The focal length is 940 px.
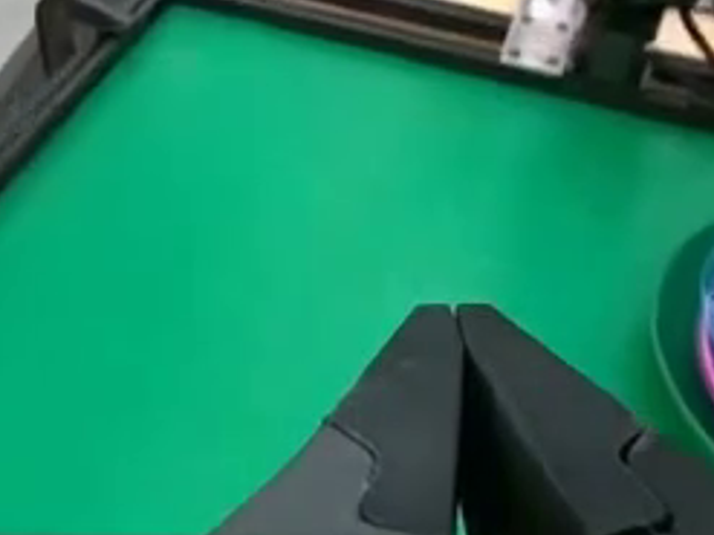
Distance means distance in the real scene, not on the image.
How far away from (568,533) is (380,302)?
20.17 inches

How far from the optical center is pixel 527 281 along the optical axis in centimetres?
59.7

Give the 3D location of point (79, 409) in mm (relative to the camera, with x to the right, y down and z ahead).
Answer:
(-151, 76, 516)

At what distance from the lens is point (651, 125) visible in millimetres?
713

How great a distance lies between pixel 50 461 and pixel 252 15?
42.7cm

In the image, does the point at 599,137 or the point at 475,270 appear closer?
the point at 475,270

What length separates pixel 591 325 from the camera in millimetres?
575

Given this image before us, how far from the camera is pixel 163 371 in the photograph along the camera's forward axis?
1.756 ft

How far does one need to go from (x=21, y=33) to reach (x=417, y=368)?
7.661 feet

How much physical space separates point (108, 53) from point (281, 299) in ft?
0.894

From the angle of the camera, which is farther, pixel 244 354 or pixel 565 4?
pixel 565 4

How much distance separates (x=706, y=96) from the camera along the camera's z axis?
0.725m

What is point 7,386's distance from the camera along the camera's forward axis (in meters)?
0.524

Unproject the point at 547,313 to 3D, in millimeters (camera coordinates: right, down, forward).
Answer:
(117, 28, 579)

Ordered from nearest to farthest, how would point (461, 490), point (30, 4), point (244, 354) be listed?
1. point (461, 490)
2. point (244, 354)
3. point (30, 4)

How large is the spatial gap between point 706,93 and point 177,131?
0.411m

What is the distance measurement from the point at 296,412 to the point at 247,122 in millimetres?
254

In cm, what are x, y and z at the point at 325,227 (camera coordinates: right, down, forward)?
(-2.1, -2.7, 62.0)

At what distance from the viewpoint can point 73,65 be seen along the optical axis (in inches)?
27.59

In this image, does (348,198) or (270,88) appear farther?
(270,88)

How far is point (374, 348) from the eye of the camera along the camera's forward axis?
21.84 inches

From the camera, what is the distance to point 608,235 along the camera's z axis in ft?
2.058

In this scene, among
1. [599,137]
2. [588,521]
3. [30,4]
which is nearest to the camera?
[588,521]
